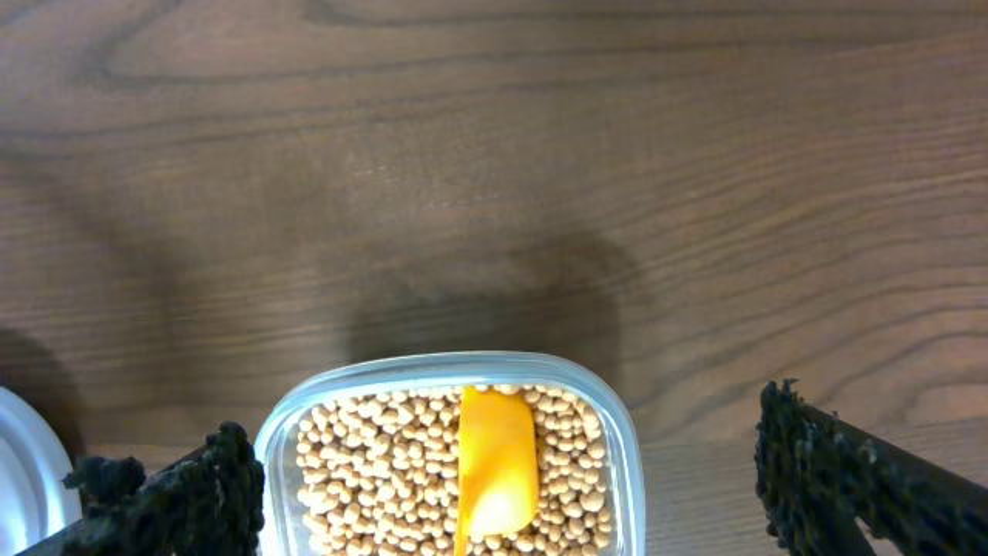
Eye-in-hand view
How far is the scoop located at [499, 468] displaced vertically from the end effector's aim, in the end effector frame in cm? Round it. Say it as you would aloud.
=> Nine centimetres down.
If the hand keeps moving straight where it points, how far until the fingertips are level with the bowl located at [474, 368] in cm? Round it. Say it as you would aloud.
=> Ten centimetres.
